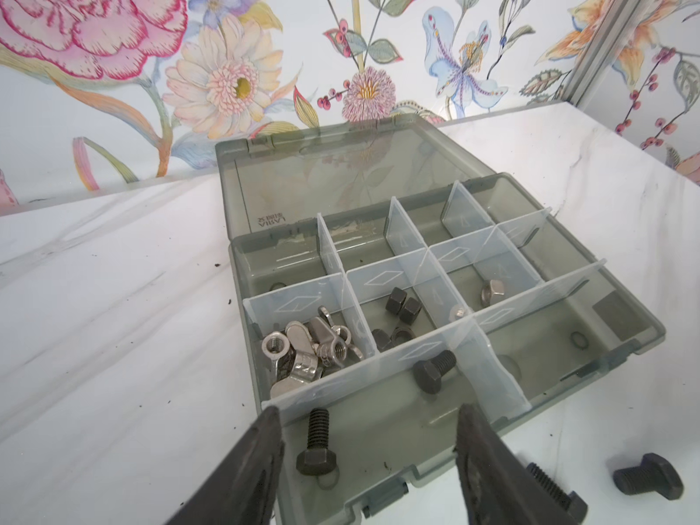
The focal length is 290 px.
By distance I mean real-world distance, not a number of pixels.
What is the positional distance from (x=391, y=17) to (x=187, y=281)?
0.388 meters

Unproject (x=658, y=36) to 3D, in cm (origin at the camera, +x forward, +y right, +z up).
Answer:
(44.8, 51.9, 35.5)

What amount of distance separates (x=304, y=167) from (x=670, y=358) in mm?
422

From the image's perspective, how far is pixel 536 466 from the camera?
19.4cm

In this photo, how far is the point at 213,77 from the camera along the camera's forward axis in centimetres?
34.4

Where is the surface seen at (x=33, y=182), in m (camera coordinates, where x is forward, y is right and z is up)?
(0.346, -0.344, 0.082)

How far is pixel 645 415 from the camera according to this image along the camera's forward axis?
223 mm

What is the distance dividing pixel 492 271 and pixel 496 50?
16.12 inches

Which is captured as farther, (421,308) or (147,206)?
(147,206)

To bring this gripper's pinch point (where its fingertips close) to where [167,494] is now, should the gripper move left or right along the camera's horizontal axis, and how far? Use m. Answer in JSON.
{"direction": "left", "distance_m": 0.117}

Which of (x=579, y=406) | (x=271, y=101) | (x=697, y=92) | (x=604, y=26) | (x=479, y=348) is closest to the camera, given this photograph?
(x=479, y=348)

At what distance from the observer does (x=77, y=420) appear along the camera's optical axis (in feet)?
0.711

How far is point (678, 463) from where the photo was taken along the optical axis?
206 millimetres

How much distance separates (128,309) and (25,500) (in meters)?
0.119

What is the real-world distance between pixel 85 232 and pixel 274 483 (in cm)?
33.4

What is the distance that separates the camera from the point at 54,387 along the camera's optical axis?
0.228 metres

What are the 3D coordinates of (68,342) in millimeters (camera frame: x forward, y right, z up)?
(246, -217, -58)

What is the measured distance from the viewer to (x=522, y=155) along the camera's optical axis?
0.427m

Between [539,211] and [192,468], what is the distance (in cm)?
33.8

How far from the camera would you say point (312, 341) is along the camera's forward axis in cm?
23.0

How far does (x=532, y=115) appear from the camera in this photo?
502 mm

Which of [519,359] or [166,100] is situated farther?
[166,100]

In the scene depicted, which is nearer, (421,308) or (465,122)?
(421,308)

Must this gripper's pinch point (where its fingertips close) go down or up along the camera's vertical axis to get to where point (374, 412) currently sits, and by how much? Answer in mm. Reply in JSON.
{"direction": "down", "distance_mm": 55}

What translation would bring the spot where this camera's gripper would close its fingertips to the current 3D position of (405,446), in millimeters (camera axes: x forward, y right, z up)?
(113, 34, -72)

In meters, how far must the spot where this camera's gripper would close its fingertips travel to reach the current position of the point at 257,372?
0.112

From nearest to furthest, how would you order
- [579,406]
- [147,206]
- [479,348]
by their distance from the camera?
1. [479,348]
2. [579,406]
3. [147,206]
